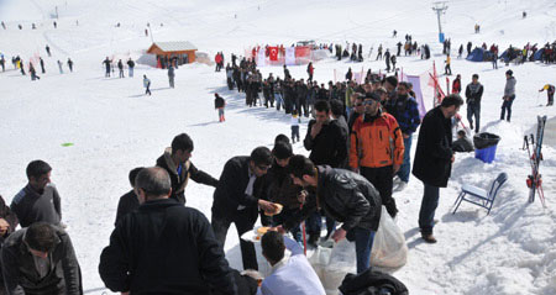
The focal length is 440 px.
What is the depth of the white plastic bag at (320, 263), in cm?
427.0
